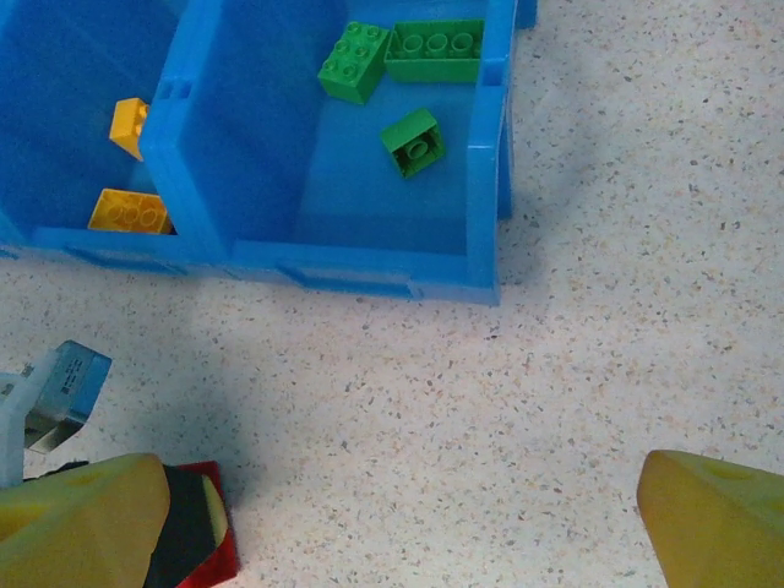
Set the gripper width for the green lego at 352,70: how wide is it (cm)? To fit around the green lego at 352,70, the fingers should spread 3.6 cm.
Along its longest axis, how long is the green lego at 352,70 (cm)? The estimate for the length of the green lego at 352,70 is 5.3 cm.
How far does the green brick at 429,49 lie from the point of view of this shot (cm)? From the viewpoint of this photo, the green brick at 429,49 is 29.9 cm away.
